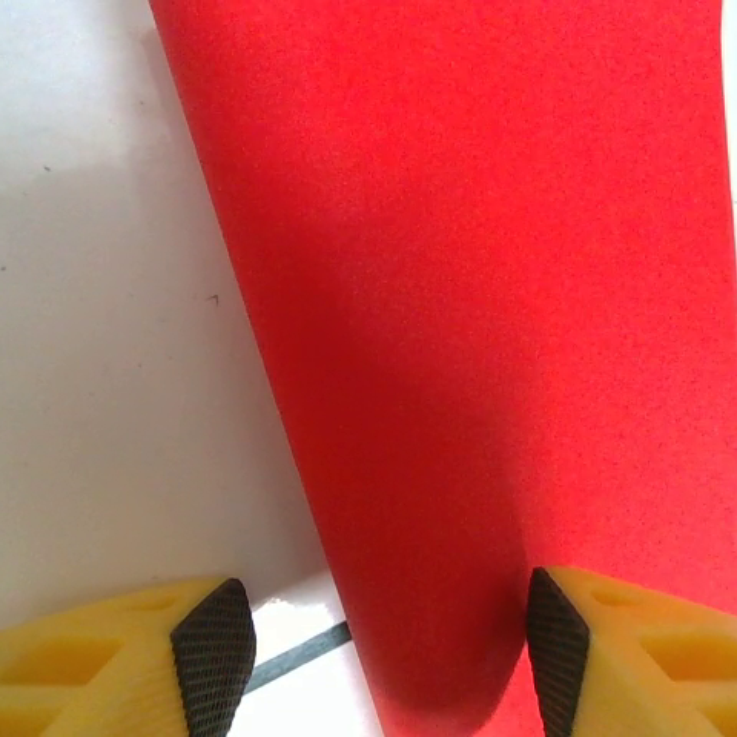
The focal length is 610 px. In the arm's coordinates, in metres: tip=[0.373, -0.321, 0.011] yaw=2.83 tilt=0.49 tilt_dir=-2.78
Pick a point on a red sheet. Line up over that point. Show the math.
Red sheet: pixel (472, 195)
Where the gripper would land: (380, 593)
Gap right in the picture: about 0.014 m
Gap up in the picture: about 0.059 m
Picture right, in the arm's axes = (cos(yaw), sin(yaw)) = (cos(2.83), sin(2.83)) = (-0.952, 0.307)
Picture up, in the arm's axes = (-sin(yaw), cos(yaw)) = (-0.307, -0.952)
Move = gap right * picture right + gap up * picture up = 0.014 * (-0.952, 0.307) + 0.059 * (-0.307, -0.952) = (-0.031, -0.052) m
Goal = tip + move = (0.373, -0.321) + (-0.031, -0.052) = (0.342, -0.373) m
Distance to move = sqrt((-0.031)^2 + (-0.052)^2) = 0.061 m
Lined up already (within 0.02 m)? 0.061 >= 0.02, so no
